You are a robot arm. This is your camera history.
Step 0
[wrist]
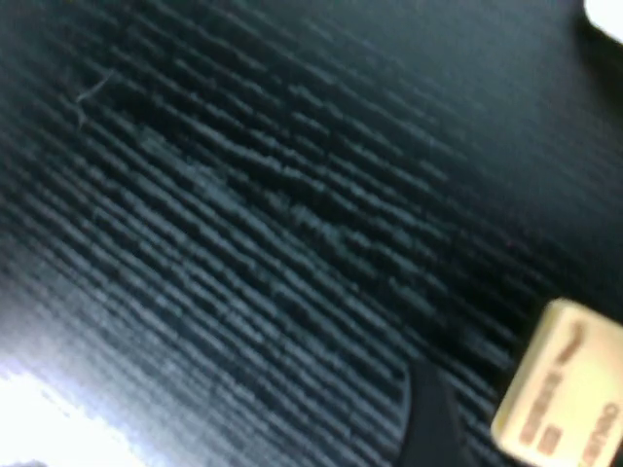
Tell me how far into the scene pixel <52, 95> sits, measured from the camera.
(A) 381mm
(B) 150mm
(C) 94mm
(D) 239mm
B

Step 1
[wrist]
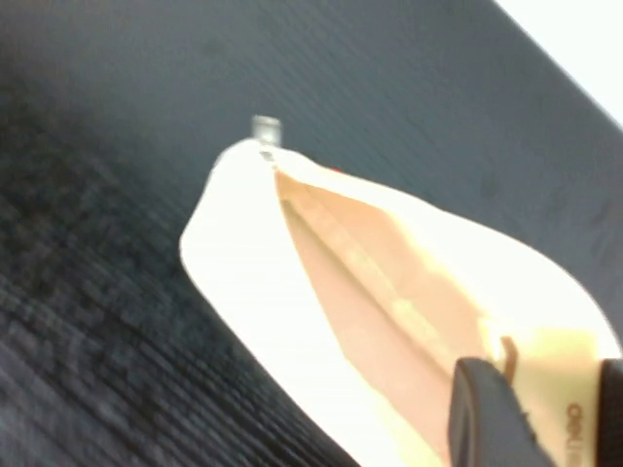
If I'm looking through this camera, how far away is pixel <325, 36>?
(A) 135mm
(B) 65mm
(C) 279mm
C

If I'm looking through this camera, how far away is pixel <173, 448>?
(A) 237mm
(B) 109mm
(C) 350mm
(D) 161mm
A

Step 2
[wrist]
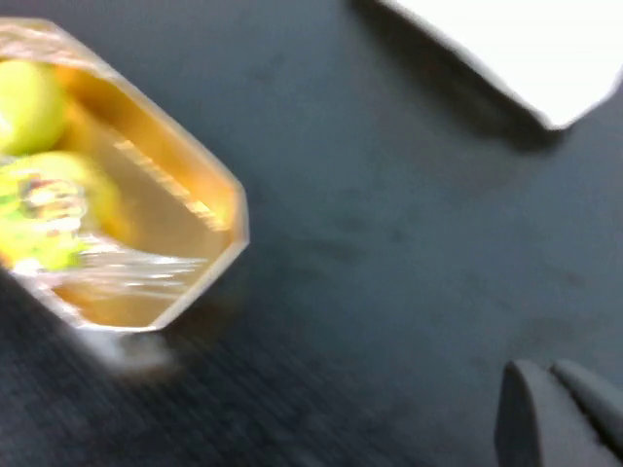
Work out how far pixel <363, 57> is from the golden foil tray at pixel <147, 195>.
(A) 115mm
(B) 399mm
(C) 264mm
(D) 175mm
D

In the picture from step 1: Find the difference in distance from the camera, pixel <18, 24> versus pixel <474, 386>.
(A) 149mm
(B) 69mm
A

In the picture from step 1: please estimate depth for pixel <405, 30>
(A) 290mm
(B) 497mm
A

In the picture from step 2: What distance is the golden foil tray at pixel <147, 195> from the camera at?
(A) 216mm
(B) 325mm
B

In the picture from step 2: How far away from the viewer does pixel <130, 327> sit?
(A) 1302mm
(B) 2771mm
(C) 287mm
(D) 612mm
C

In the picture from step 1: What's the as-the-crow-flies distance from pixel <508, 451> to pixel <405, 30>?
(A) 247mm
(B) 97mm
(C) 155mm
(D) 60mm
A

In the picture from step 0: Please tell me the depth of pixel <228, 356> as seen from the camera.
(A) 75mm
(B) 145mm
B

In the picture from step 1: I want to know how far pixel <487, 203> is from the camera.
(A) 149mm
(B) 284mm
B

